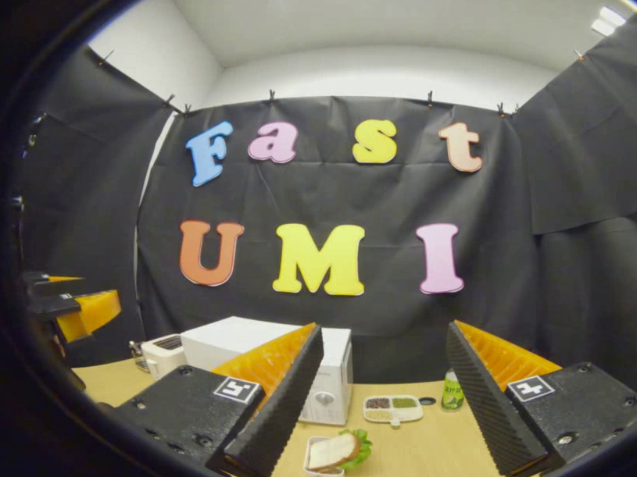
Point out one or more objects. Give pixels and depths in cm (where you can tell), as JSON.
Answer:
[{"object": "green bottle", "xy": [452, 390], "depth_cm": 45.5}, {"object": "white toaster", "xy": [162, 351]}, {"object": "small white dish", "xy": [311, 456]}, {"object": "microwave", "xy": [331, 379], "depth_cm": 47.0}, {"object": "compartment tray", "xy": [391, 407], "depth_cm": 53.4}]

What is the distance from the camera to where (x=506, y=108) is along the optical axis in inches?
33.33

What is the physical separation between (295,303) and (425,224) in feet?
2.036

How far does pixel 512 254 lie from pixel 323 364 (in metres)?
0.831

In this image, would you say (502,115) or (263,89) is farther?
(263,89)

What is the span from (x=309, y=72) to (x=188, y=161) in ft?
3.974

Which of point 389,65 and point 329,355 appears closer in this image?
point 329,355

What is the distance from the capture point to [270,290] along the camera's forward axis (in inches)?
38.25

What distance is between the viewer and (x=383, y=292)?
2.910ft

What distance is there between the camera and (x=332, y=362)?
47.8 cm

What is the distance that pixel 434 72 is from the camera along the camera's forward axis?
4.264 feet

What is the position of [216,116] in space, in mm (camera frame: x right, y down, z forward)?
(-595, -710, 1108)

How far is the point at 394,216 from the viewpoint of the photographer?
0.932 meters

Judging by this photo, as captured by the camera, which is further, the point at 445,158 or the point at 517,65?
the point at 517,65

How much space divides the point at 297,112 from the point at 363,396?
1359 mm

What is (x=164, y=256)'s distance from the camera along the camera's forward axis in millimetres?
963

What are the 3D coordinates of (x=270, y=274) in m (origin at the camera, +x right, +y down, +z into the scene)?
(-0.196, 0.162, 0.983)

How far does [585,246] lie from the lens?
0.431m
